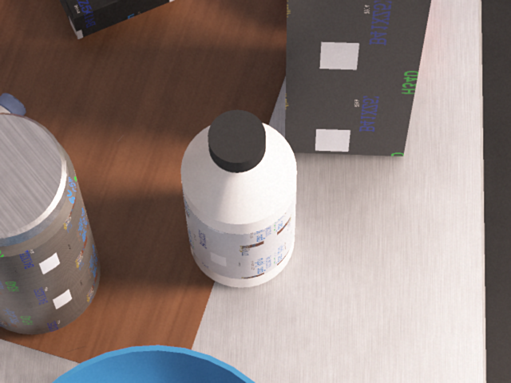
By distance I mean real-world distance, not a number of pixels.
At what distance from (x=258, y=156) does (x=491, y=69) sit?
3.973ft

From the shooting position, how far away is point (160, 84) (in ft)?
3.346

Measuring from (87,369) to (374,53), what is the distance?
233 millimetres

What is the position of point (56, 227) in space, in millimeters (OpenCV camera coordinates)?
(-101, 18, 839)

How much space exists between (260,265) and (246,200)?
8.2 centimetres

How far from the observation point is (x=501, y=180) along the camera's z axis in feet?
6.419

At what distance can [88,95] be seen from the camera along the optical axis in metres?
1.018

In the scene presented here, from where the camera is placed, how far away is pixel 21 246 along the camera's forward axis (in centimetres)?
83.4

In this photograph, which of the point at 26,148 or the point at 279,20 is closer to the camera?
the point at 26,148

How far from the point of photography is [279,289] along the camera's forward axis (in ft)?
3.176

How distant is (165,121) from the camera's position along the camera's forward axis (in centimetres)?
101.0

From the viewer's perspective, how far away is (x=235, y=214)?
0.871 m

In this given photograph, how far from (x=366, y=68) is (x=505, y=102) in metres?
1.130

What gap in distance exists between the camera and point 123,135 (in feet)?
3.303

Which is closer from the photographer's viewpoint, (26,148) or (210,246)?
(26,148)

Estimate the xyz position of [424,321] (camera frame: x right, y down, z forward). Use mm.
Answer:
(98, 76, 959)

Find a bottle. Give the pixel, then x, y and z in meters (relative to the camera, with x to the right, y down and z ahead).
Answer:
[239,199], at (-0.008, 0.004, 0.866)

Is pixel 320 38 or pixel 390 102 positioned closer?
pixel 320 38
